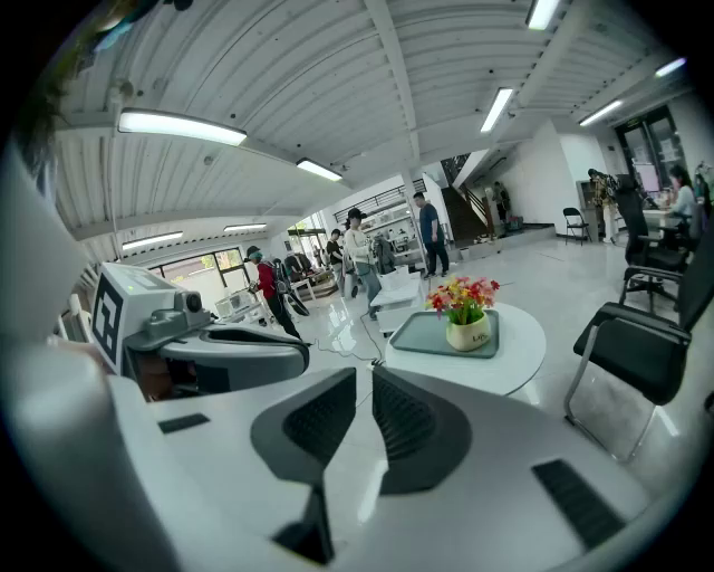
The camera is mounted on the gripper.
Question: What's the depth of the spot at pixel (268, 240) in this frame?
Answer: 199.9 in

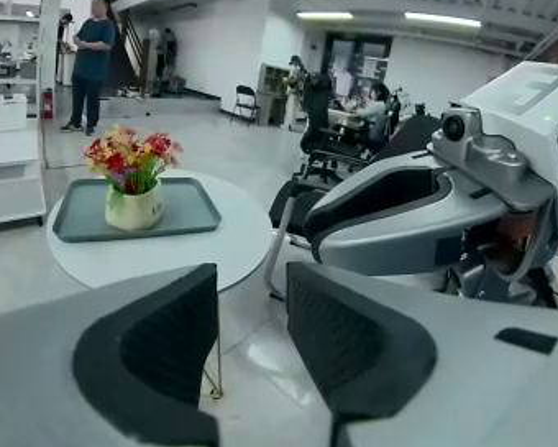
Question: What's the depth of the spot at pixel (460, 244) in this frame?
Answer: 4.8 in

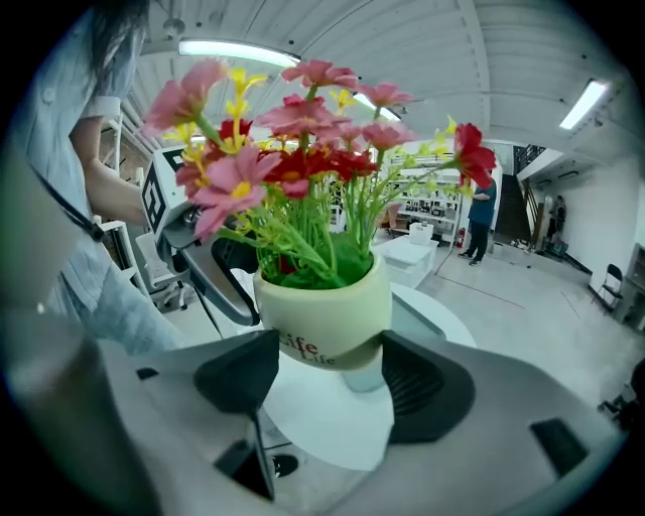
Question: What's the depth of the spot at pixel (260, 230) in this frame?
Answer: 2.9 in

